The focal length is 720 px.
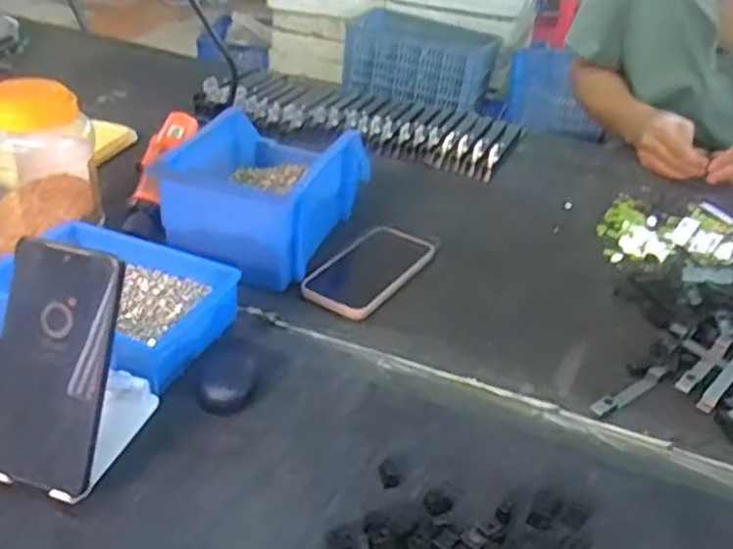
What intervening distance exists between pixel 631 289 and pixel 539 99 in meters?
2.000

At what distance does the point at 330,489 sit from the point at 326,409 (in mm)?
84

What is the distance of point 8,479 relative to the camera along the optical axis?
1.638ft

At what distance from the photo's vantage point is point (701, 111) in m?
1.143

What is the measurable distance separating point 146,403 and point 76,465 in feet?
0.321

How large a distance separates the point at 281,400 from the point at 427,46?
224.5 cm

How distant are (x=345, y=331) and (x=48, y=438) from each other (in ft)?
0.959

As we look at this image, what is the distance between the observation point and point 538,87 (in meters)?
2.622

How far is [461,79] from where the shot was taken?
253.1cm

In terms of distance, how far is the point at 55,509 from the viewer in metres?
0.495

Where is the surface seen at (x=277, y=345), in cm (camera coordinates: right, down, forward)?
(-8.1, 6.5, 66.2)

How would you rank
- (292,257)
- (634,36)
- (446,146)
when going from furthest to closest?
(634,36), (446,146), (292,257)

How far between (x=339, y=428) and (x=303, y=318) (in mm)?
162

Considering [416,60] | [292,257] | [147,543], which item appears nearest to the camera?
[147,543]

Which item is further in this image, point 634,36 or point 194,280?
point 634,36

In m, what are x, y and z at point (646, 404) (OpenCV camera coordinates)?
(0.245, 0.114, 0.634)

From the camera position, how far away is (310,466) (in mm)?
542

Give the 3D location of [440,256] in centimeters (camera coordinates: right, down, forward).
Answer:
(8.3, -2.0, 81.4)

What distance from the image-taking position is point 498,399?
0.626m

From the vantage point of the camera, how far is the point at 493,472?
54.7cm

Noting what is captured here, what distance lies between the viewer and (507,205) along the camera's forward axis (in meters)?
0.942

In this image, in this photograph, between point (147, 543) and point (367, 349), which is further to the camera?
point (367, 349)

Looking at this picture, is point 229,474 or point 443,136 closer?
point 229,474
